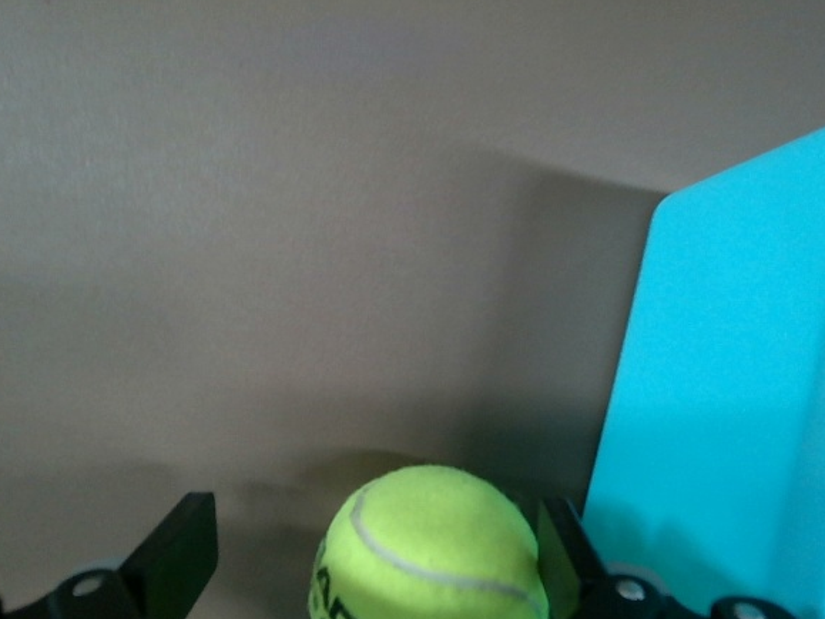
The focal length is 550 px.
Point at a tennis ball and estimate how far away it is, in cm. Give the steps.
Location: (432, 555)
Opposite edges: (317, 556), (537, 556)
Apparent span = 537 − 317 = 220 px
Actual span ≈ 5.7 cm
Depth = focal length × actual span ÷ apparent span = 550 × 5.7 ÷ 220 = 14.2 cm
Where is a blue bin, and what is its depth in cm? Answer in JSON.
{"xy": [735, 394], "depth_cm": 13.7}
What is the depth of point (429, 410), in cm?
18.6
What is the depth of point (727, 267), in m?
0.152
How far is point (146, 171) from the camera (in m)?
0.167
